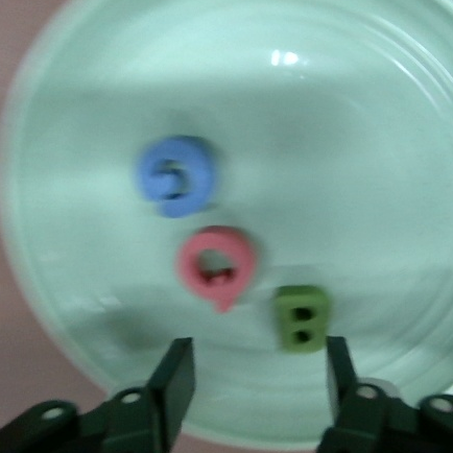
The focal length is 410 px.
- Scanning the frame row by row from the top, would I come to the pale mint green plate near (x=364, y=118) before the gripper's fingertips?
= yes
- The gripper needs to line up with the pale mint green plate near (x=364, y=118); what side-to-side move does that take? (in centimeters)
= 4.0 to the right
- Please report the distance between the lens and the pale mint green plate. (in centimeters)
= 15.0
